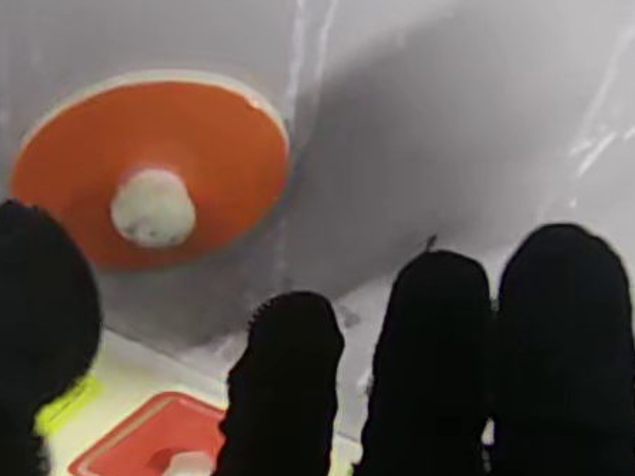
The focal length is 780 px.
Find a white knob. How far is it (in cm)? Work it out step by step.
Location: (151, 205)
Edge pixels: (112, 208), (194, 208)
Size in pixels = 194 - 112 = 82 px
Actual size ≈ 1.4 cm
Depth = focal length * actual size / size in pixels = 780 * 1.4 / 82 = 13.3 cm
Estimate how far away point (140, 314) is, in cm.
16.8
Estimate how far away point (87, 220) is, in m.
0.14
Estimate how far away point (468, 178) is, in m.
0.14
